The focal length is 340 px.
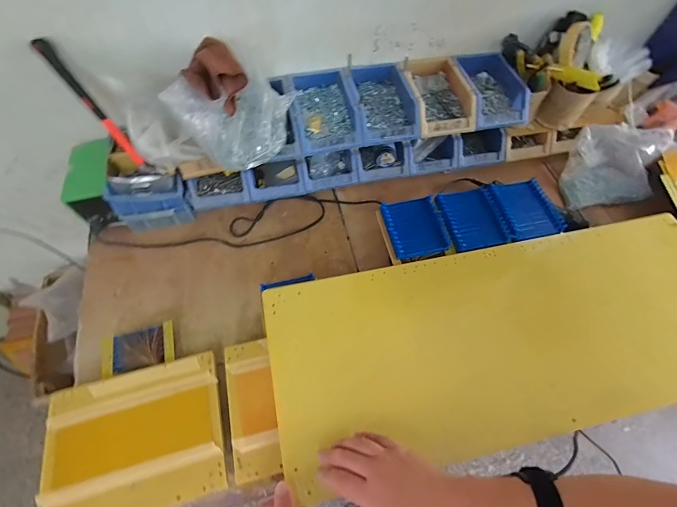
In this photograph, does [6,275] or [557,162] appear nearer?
[557,162]

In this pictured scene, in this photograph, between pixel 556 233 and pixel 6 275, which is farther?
pixel 6 275

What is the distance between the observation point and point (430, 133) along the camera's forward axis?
2.329ft

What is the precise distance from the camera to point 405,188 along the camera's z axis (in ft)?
2.689

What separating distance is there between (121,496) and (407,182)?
0.769 metres

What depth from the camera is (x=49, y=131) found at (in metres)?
0.786

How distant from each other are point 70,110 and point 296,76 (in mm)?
542

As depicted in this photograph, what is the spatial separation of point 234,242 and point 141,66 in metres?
0.370

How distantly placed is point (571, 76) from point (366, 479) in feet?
2.794

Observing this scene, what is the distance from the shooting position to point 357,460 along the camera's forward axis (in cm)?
39.2

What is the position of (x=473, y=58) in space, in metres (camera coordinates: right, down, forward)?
(0.315, -0.455, 0.788)

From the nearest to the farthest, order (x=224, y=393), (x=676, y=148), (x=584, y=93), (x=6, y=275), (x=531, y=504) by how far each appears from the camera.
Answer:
(x=531, y=504)
(x=224, y=393)
(x=584, y=93)
(x=676, y=148)
(x=6, y=275)

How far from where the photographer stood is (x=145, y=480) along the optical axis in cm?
47.7

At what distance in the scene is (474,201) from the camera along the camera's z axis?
2.193ft

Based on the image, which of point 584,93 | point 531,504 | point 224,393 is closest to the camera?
point 531,504

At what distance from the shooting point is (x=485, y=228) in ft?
2.094

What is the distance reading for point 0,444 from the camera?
1.213 metres

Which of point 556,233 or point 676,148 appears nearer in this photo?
point 556,233

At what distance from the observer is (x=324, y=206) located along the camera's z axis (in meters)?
0.787

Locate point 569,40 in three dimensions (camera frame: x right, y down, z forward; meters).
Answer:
(0.494, -0.455, 0.724)

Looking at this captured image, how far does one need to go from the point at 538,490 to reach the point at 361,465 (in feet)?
0.579

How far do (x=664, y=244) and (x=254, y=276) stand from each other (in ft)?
2.590

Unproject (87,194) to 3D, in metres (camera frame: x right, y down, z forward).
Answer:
(-0.533, -0.126, 0.719)
